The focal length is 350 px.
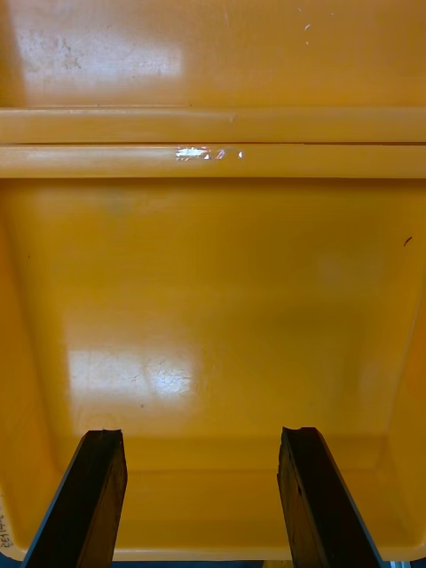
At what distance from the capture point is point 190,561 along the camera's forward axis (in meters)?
0.299

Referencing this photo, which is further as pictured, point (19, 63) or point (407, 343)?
point (407, 343)

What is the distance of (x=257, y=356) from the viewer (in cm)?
27.6

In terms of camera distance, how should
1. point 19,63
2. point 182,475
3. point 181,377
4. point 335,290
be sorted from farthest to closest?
1. point 182,475
2. point 181,377
3. point 335,290
4. point 19,63

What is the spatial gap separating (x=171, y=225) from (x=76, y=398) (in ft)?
0.555

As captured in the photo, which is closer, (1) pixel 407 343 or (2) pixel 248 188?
(2) pixel 248 188

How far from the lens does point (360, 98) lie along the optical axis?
212mm

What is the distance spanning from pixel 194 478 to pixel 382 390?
18.3 centimetres

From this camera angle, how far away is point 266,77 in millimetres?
208

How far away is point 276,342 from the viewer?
27.2cm

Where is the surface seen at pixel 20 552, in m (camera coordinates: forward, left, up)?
(0.264, 0.140, -0.212)

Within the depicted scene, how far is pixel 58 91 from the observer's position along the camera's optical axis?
0.687ft

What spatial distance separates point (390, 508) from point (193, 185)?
0.309 metres

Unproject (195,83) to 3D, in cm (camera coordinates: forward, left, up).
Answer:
(20.9, 0.5, 11.5)

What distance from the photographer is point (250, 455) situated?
31.3 cm

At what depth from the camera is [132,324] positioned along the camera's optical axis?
26.5cm

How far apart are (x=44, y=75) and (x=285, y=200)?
16.7 cm

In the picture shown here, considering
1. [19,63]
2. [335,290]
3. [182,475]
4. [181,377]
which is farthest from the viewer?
[182,475]

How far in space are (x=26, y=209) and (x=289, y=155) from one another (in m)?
0.175

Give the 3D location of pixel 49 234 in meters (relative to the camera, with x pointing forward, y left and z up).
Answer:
(0.240, 0.107, 0.028)

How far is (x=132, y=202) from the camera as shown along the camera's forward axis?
233 mm

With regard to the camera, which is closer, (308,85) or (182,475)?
(308,85)

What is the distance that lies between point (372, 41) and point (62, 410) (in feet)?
1.136
